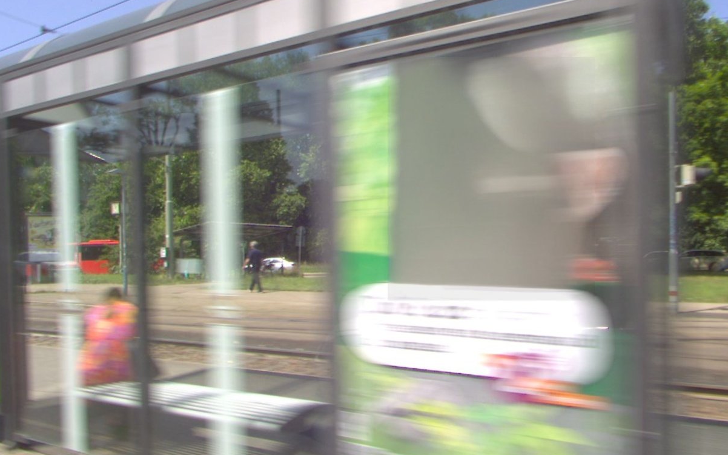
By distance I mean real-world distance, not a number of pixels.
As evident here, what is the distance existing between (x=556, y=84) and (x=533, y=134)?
0.61 ft

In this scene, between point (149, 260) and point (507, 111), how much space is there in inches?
88.0

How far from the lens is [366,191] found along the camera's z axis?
2.58 meters

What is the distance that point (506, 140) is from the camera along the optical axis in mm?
2245

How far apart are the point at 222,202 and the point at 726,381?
621 cm

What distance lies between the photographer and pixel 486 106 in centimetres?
229

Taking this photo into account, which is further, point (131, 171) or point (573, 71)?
point (131, 171)

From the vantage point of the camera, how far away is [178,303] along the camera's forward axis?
18635 millimetres

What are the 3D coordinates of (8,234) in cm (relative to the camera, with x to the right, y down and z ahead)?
(-243, 5, 423)

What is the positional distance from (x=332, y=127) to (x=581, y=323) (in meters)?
1.29

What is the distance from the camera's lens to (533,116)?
220 cm

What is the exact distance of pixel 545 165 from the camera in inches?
85.6

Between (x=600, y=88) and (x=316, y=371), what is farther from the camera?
(x=316, y=371)

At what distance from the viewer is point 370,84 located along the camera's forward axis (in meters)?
2.59

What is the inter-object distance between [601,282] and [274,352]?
775cm

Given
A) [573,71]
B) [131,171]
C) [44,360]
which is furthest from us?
[44,360]

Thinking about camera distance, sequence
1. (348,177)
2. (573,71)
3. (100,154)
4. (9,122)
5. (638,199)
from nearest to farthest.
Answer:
(638,199) < (573,71) < (348,177) < (9,122) < (100,154)

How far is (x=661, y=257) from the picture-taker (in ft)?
6.39

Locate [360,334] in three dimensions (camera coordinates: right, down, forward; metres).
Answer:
(-0.01, 0.45, 2.55)

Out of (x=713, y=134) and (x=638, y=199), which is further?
(x=713, y=134)

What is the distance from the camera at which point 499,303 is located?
7.34ft

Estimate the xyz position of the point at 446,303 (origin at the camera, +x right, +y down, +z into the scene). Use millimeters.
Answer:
(333, 295, 2360)

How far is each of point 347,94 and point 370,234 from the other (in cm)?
59
